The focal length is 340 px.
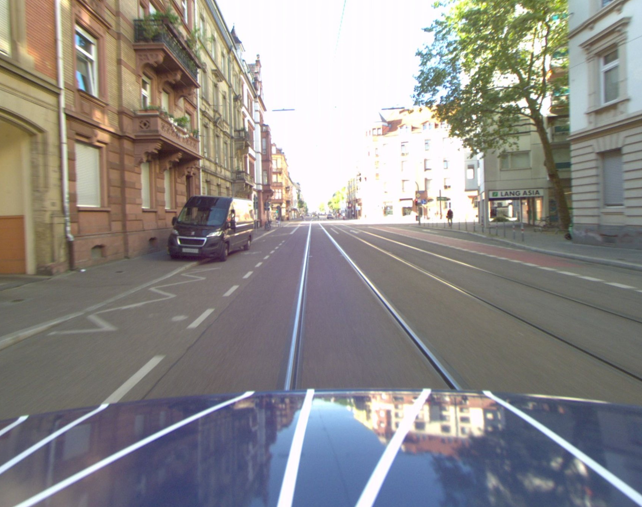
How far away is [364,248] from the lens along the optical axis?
15.7 metres

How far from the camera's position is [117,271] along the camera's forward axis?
10466 mm

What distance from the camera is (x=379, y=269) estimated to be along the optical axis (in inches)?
392

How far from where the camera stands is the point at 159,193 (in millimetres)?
14870

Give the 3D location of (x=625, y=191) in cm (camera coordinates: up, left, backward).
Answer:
(223, -1076, -1233)

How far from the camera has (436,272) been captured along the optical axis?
31.1 feet

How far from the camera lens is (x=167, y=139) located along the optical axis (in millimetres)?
13276

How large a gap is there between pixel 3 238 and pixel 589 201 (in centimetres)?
1965

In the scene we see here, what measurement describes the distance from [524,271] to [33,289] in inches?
491

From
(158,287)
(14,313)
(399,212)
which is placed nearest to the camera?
(14,313)

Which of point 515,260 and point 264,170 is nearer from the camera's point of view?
point 515,260

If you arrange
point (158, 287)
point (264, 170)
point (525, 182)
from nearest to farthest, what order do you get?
1. point (158, 287)
2. point (525, 182)
3. point (264, 170)

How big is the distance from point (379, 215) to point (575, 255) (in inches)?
2104

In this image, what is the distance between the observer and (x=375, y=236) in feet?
76.3

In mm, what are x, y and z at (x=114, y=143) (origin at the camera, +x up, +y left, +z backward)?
(3953, 7417, -11724)

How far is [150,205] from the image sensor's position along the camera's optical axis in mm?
14588

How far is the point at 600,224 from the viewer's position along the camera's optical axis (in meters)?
13.3

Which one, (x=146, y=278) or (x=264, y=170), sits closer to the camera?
(x=146, y=278)

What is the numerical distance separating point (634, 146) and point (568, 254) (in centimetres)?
409

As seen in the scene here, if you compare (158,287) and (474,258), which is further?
(474,258)

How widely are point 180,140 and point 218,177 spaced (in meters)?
10.1

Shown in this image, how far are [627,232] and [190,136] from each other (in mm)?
17903

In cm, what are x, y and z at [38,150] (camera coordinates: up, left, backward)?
(270, 742, -852)
